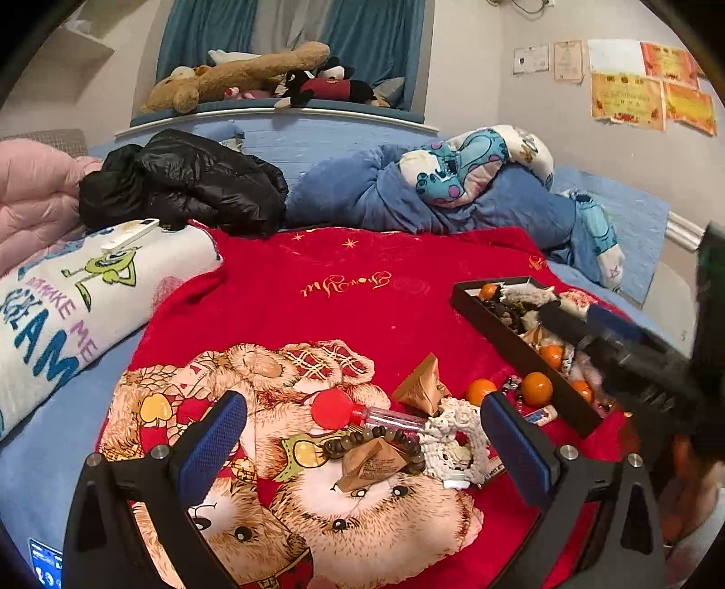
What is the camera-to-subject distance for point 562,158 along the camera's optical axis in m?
0.864

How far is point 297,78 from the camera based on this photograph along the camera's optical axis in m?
0.904

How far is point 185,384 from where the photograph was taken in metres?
0.220

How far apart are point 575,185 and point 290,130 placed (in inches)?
50.16

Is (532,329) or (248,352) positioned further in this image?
(532,329)

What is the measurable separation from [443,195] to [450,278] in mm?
343

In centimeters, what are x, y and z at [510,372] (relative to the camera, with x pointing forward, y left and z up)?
(32.3, -19.4, -8.0)

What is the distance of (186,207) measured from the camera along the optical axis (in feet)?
1.777

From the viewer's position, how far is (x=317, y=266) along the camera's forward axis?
0.535m

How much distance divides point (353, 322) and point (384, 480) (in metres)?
0.228

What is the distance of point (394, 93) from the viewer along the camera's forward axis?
121.1 cm

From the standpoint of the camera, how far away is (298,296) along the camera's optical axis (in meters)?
0.429

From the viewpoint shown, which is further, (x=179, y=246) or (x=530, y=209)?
(x=530, y=209)

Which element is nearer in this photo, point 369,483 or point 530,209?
point 369,483

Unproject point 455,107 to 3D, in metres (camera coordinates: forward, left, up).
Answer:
(1.109, -0.483, 1.075)

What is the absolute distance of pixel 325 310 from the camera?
406 mm

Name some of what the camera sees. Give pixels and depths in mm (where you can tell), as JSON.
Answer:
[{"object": "white printed pillow", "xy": [68, 295]}, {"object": "white scrunchie", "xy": [456, 435], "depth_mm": 221}, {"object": "bead bracelet", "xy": [378, 432]}, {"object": "cartoon pillow", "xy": [462, 168], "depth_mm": 735}, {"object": "red-capped bottle", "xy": [358, 412], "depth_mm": 238}, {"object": "black jacket", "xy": [181, 181], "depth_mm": 524}]

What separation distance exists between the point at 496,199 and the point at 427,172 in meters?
0.224
